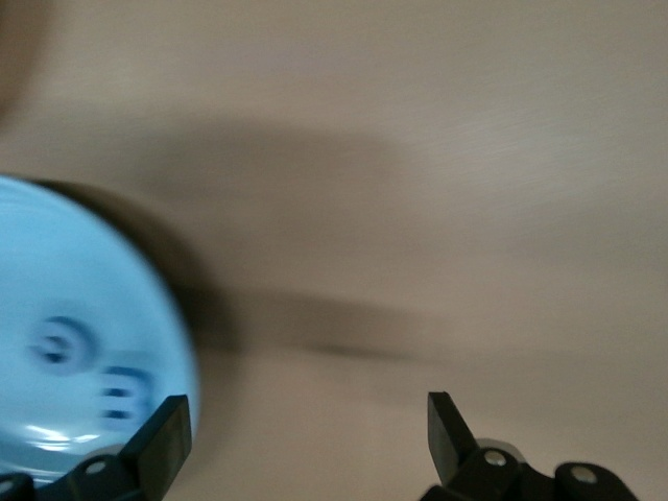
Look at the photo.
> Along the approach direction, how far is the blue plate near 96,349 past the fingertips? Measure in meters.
0.046
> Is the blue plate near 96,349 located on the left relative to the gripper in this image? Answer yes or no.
Yes.
